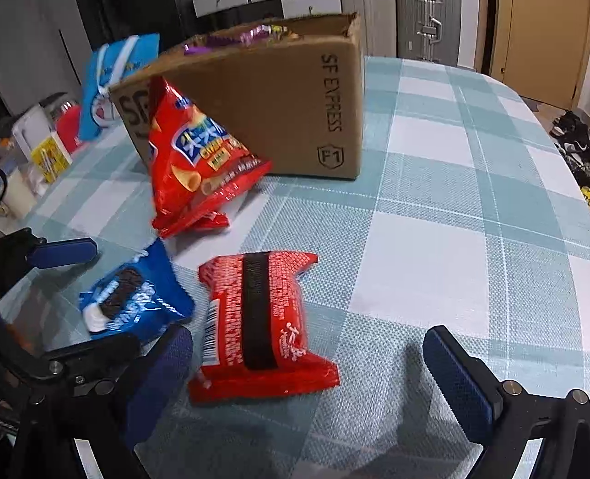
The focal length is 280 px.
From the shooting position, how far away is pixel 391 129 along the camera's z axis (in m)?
0.269

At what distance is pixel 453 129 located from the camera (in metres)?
0.260

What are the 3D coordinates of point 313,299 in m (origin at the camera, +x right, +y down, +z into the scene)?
(0.010, 0.035, 0.159)

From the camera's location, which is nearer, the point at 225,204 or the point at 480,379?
the point at 480,379

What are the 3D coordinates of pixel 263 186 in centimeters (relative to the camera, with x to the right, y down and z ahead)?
(-2.6, -4.5, 23.3)

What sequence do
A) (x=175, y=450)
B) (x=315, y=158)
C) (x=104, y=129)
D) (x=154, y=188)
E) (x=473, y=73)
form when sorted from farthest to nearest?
1. (x=104, y=129)
2. (x=473, y=73)
3. (x=315, y=158)
4. (x=154, y=188)
5. (x=175, y=450)

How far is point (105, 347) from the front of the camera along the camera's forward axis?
0.104 m

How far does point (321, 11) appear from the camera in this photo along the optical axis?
4.534ft

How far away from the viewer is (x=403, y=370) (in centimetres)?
12.4

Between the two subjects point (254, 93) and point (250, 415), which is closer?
point (250, 415)

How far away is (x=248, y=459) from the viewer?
105mm

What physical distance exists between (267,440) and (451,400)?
3.45 inches

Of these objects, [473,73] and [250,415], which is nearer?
[250,415]

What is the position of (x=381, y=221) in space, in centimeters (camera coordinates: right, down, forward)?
(6.0, -1.3, 18.9)

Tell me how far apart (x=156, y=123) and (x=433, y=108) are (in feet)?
1.023

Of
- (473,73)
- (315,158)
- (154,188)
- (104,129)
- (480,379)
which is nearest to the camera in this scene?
(480,379)

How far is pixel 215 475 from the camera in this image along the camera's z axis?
100 mm

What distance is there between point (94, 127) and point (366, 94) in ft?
2.320

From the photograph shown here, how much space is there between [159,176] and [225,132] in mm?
51

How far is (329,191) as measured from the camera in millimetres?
216

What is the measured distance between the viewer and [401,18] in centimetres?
122.5

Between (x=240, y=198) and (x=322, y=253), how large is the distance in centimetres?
8.3

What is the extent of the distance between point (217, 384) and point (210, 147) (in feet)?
0.450
